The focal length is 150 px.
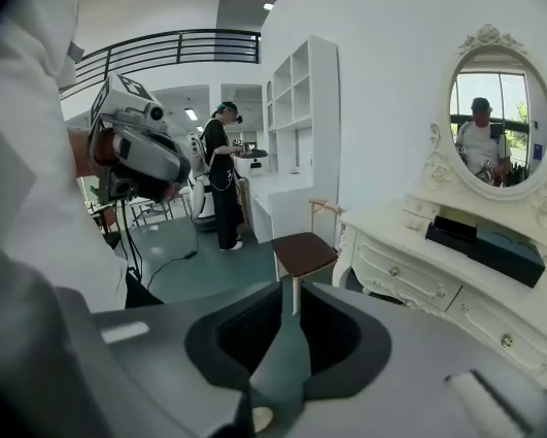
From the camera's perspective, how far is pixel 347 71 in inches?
32.87

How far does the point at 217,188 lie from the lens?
1560mm

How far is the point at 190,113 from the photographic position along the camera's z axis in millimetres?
3495

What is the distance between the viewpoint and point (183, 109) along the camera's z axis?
136.16 inches

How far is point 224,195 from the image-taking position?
1609mm

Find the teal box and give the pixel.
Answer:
(500, 256)

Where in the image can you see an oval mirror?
(500, 115)

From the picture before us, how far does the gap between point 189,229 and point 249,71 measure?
325.6 centimetres

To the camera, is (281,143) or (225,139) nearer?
(225,139)

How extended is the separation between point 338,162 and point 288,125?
0.642 meters

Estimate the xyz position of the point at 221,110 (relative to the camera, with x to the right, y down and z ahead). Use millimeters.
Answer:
(-590, -1162, 1462)

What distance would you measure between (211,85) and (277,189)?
2840 millimetres

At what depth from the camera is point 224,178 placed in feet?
5.080

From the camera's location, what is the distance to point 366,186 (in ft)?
3.380

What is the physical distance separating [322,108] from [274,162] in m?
1.092

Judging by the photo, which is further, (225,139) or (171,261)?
(171,261)

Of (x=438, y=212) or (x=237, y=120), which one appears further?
(x=237, y=120)

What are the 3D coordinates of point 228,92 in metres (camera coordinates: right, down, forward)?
(-1.100, -2.815, 2.871)

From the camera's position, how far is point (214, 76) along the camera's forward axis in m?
2.277
